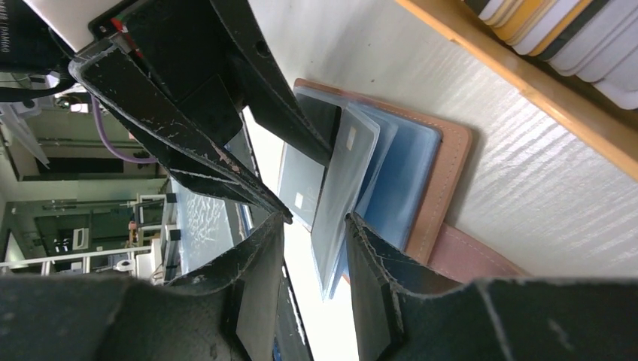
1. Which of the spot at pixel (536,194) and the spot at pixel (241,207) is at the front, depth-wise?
spot at pixel (536,194)
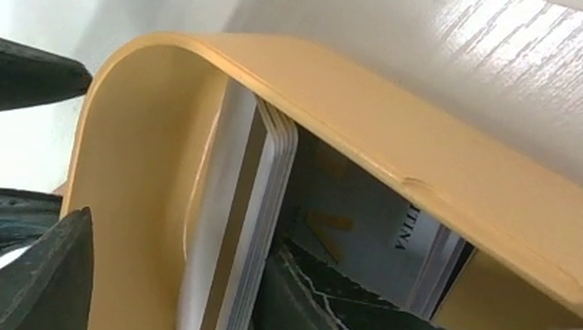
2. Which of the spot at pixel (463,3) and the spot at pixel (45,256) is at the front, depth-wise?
spot at pixel (45,256)
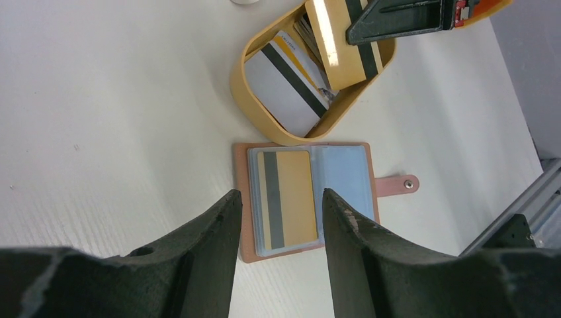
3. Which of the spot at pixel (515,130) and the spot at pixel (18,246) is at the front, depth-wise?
spot at pixel (18,246)
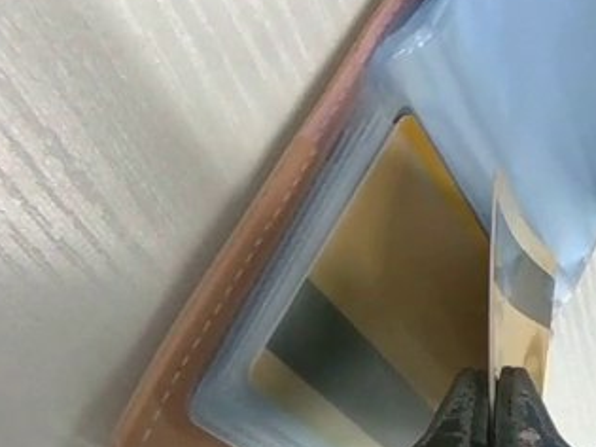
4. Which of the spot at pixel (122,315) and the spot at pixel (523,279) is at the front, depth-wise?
spot at pixel (122,315)
